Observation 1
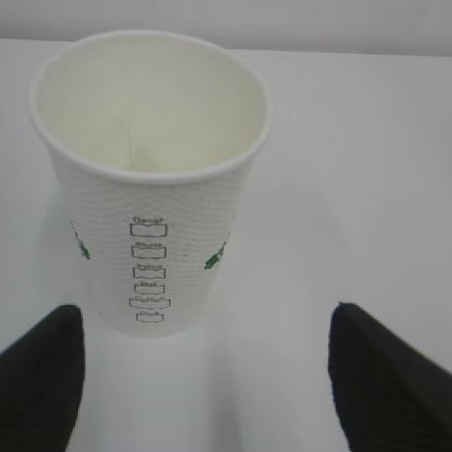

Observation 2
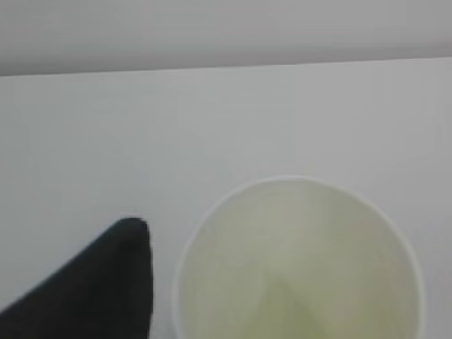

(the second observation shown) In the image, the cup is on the right.
